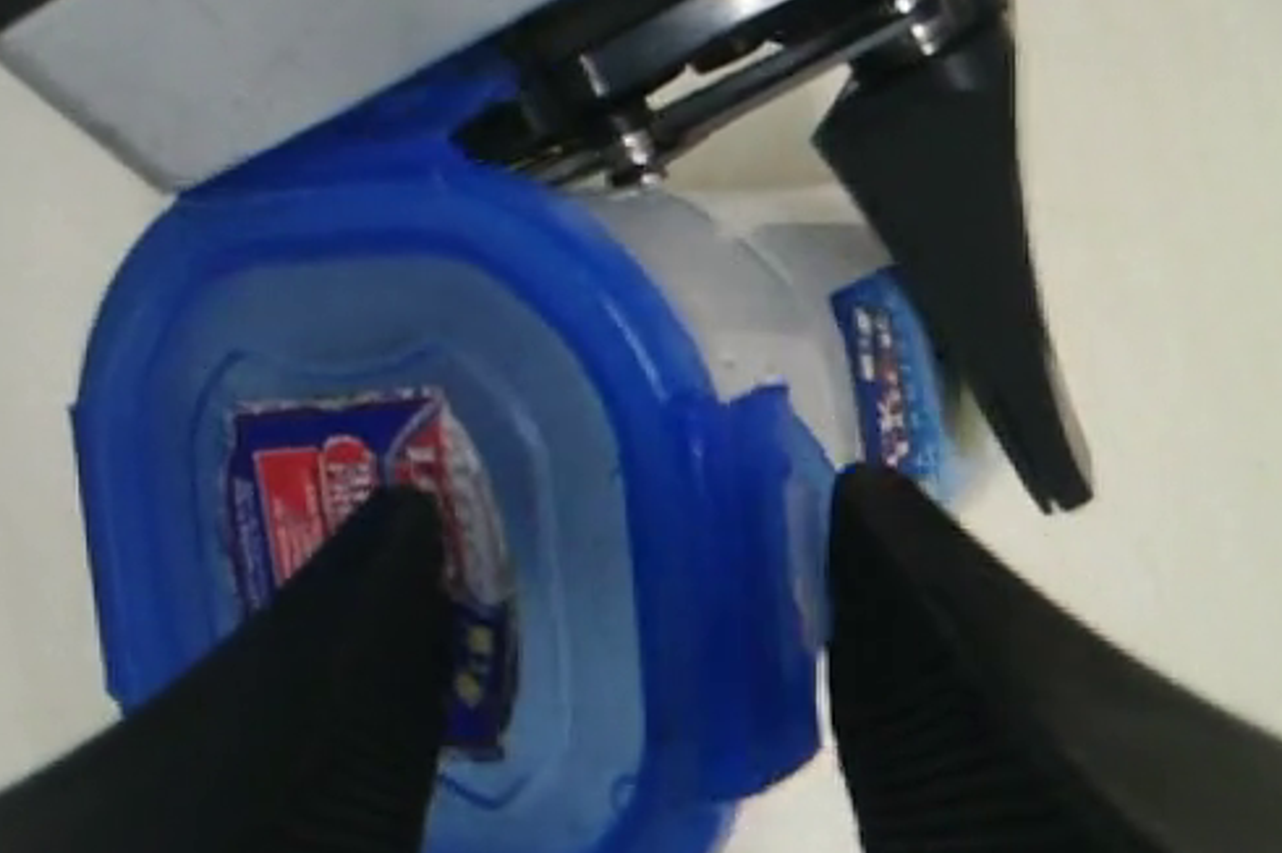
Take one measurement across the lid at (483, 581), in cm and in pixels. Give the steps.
Real span ≈ 7.6 cm
Endpoints: (155, 229), (719, 834)
Span in the image = sqrt((719 - 155)^2 + (834 - 229)^2) = 827 px
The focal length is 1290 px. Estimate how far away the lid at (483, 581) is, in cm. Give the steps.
Distance = focal length * real span / span in the image = 1290 * 7.6 / 827 = 11.9 cm
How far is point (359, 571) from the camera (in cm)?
9.6
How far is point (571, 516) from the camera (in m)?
0.110
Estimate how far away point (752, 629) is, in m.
0.107
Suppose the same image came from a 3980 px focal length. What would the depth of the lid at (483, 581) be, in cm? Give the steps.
Distance = focal length * real span / span in the image = 3980 * 7.6 / 827 = 36.6 cm
